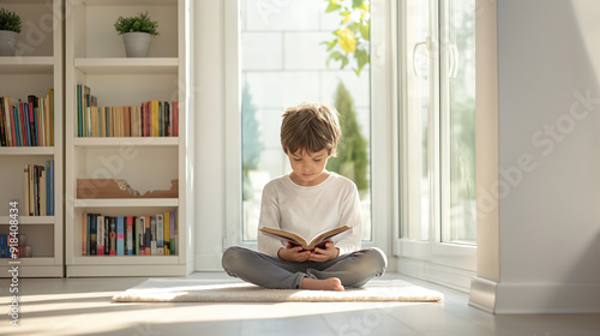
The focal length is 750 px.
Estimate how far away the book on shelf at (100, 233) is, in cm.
369.7
